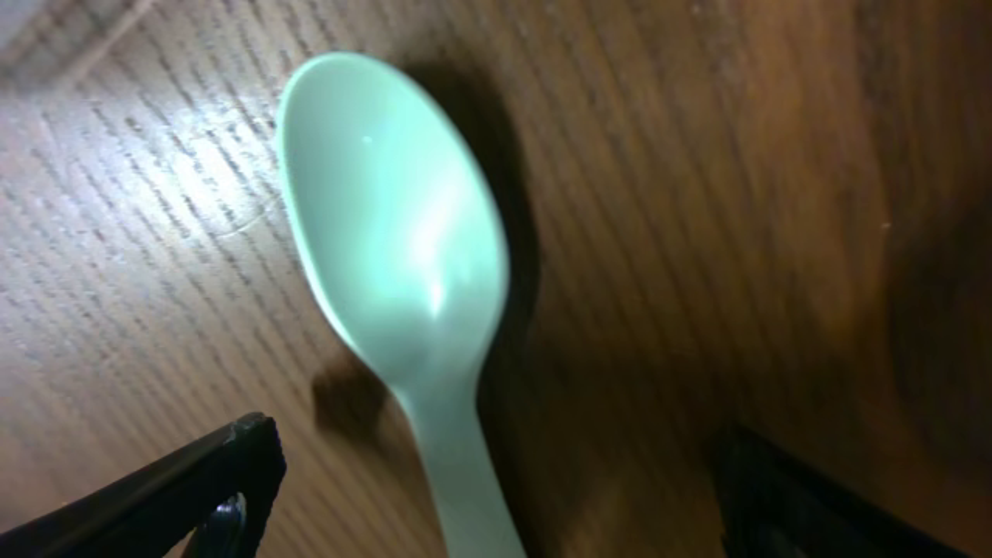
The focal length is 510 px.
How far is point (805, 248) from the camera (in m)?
0.079
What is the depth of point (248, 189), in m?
0.088
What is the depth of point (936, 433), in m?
0.089
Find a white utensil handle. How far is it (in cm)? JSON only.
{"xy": [476, 521], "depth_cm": 11.0}
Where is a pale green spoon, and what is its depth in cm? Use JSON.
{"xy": [394, 216], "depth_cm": 7.7}
